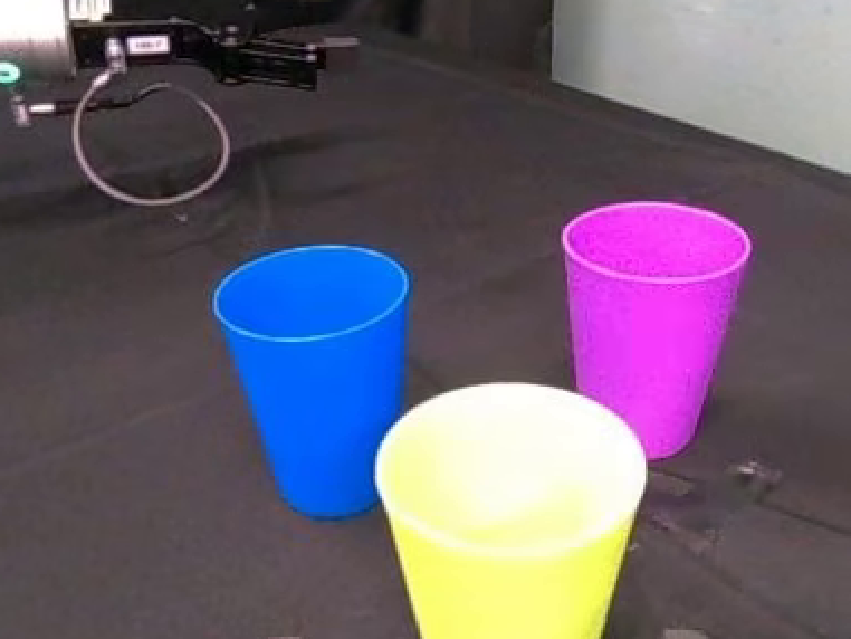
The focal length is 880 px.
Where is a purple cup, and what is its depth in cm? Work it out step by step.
Location: (624, 345)
Opposite edges: (568, 302), (720, 347)
Size in the image = √((720 - 568)² + (347 - 302)²) = 159 px
Physical size ≈ 5.4 cm
Distance = focal length · physical size / size in the image = 880 · 5.4 / 159 = 29.9 cm
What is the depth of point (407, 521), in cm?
18.9
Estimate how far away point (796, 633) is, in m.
0.264
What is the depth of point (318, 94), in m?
0.742
